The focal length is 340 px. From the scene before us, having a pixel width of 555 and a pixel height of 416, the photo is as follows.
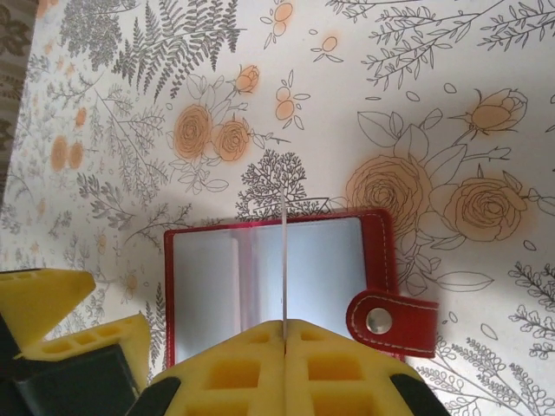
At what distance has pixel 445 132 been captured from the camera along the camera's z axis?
5.76 inches

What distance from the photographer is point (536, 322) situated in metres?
0.124

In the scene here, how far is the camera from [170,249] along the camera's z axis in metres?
0.243

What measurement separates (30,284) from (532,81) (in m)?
0.297

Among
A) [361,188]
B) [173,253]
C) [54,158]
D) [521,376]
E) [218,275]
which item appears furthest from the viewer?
[54,158]

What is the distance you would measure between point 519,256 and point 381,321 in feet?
0.193

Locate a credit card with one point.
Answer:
(284, 260)

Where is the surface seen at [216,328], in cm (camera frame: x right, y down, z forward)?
(-3.9, 7.4, 20.7)

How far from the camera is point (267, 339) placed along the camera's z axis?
0.079 metres

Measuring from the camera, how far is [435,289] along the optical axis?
0.472ft

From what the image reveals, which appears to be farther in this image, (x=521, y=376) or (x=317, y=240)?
(x=317, y=240)

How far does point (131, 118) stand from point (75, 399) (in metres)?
0.219

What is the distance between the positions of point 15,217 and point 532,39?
0.532m

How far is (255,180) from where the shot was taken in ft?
0.672

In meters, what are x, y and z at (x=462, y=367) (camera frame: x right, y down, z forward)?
(0.074, 0.065, 0.136)

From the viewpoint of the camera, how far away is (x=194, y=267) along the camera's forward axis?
22.3 cm

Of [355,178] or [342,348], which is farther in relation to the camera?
[355,178]

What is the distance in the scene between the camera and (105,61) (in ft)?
1.054
